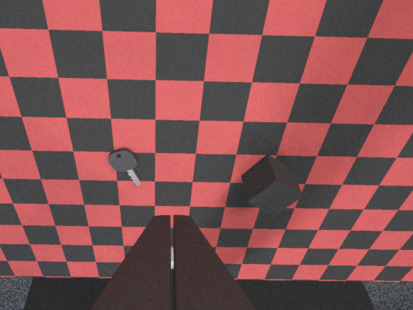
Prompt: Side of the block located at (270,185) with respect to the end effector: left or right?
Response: right

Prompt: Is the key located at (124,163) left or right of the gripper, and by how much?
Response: 1.5 inches to the left

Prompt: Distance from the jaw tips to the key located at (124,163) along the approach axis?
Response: 6.1 inches

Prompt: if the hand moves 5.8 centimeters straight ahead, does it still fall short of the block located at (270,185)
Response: yes

